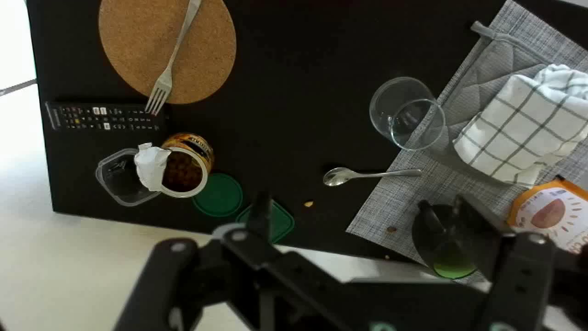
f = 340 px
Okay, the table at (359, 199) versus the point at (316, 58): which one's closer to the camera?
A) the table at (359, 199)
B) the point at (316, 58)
B

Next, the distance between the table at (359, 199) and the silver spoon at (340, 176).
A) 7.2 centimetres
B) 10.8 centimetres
A

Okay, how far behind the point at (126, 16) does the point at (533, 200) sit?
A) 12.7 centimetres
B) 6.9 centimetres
A

